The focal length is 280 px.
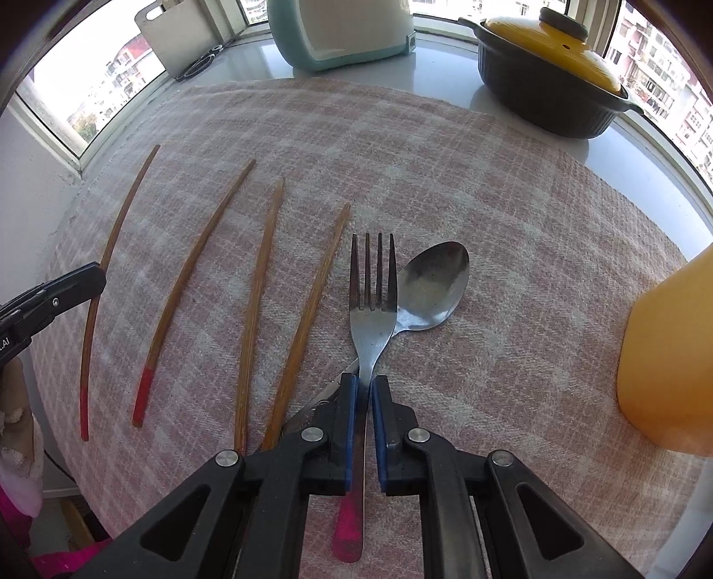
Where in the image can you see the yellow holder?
(669,356)

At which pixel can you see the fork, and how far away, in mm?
(374, 325), 136 mm

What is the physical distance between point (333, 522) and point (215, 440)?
0.082 m

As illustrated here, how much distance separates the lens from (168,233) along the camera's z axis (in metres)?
0.179

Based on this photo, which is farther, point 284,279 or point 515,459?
point 284,279

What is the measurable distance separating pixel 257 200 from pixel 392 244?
0.334 ft

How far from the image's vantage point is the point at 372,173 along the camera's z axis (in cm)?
16.7

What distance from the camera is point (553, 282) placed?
133 mm

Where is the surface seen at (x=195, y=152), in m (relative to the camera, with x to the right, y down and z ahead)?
(-0.164, -0.158, 0.206)

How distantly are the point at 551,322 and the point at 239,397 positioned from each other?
180mm

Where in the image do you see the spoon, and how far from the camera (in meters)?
(432,285), 0.133 meters

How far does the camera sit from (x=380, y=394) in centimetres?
10.4

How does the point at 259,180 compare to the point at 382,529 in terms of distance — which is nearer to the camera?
the point at 382,529

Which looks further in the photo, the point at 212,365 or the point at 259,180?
the point at 259,180

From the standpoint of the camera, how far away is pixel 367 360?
0.131 m

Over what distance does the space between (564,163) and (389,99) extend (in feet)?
0.529

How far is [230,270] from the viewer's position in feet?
0.526

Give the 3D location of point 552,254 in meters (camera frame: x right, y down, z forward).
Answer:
(0.121, -0.035, 0.138)

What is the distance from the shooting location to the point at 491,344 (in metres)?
0.130

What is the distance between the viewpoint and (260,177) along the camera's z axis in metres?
0.179
